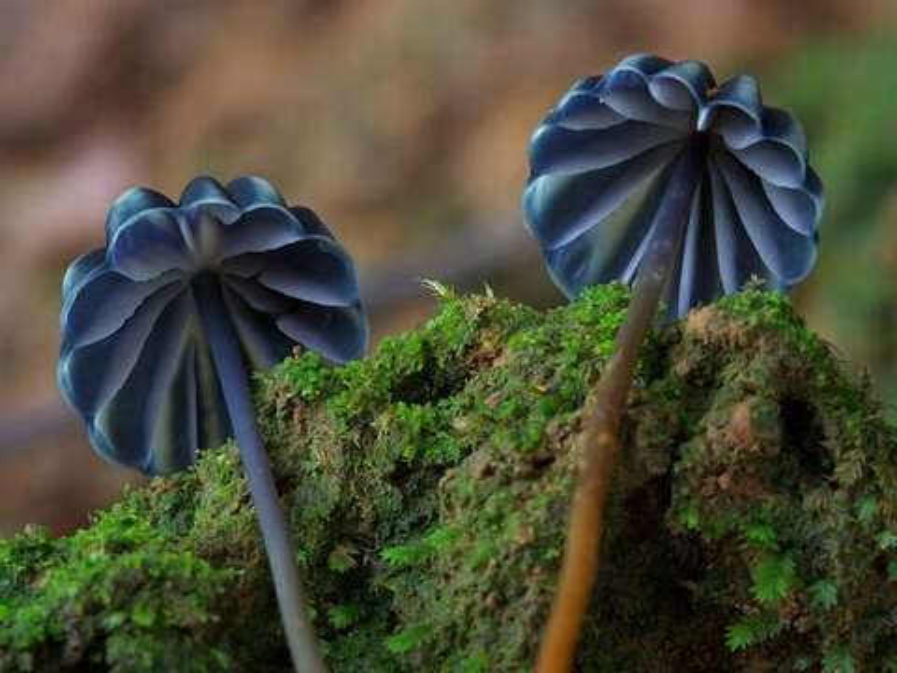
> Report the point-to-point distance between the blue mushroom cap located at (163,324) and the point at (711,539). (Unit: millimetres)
30
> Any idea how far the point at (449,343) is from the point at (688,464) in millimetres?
15
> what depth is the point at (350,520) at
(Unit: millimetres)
105
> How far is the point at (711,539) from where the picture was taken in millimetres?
99
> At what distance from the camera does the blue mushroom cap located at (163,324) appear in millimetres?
113
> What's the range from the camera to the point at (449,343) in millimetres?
108
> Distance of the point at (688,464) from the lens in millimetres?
99
